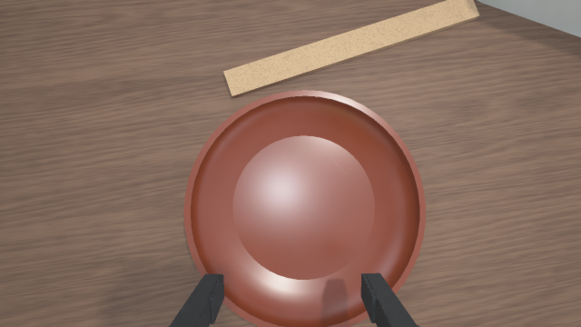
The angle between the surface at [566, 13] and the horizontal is 90 deg.
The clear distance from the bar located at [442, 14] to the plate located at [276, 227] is 0.016 m.
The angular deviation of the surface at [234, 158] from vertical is 66 deg.
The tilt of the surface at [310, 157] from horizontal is 0 deg.
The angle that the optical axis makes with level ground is 84 deg.
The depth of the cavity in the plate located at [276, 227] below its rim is 0.017 m.
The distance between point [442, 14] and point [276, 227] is 0.187 m.
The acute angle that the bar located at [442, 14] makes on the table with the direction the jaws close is 19 deg.
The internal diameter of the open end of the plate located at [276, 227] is 0.137 m.
